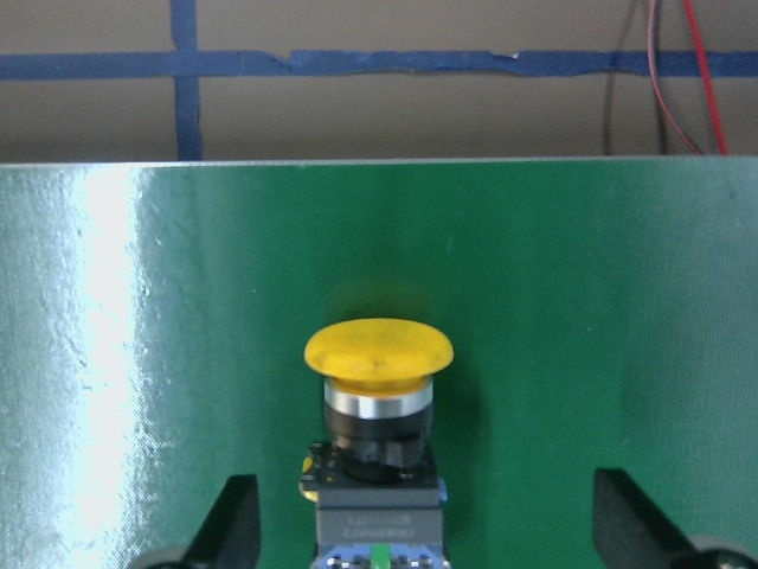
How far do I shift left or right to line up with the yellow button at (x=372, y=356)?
Left by 1.4 centimetres
